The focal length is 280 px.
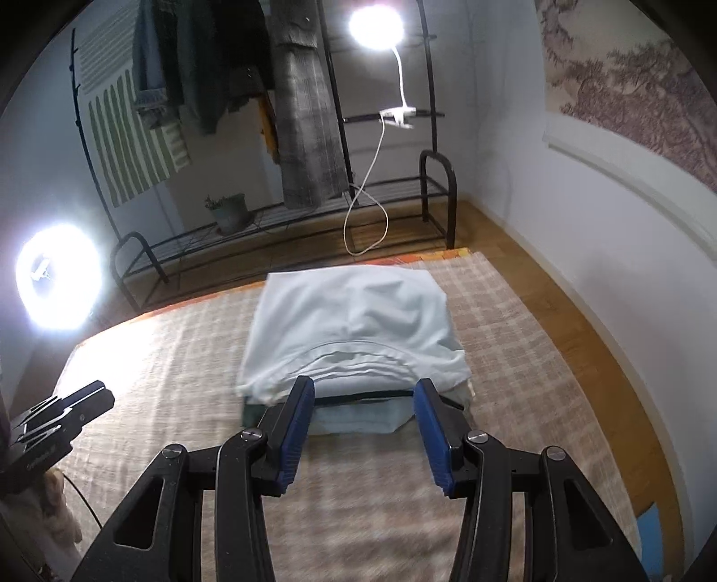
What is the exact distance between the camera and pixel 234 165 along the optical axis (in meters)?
1.132

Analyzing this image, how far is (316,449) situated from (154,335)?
0.425 m

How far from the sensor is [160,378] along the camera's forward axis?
362mm

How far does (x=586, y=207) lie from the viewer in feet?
1.964

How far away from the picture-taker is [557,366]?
295 millimetres

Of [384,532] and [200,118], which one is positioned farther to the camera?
[200,118]

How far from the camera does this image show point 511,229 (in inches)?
42.88

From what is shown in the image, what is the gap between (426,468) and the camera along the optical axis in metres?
0.240

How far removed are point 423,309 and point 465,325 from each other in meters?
0.099

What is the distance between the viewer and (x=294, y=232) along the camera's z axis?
1.306 metres

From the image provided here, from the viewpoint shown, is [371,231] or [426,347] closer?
[426,347]

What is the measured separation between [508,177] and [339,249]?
2.742 feet

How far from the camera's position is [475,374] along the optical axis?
31.5 centimetres

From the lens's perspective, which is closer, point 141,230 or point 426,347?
point 426,347

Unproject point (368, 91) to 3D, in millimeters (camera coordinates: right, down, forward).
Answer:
(38, -1027, 987)

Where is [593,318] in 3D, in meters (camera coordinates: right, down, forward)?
(0.767, 0.024, 0.666)

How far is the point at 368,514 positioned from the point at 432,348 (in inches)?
7.27
